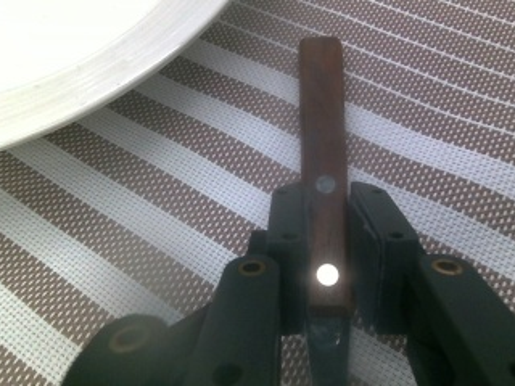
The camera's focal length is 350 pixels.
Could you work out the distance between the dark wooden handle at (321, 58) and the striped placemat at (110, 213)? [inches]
About 3.4 inches.
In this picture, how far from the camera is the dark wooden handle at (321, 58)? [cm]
Roughly 11.3 centimeters from the viewpoint.
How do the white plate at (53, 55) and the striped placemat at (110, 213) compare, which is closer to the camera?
The striped placemat is in front.
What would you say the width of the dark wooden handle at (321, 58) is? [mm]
My estimate is 12 millimeters.
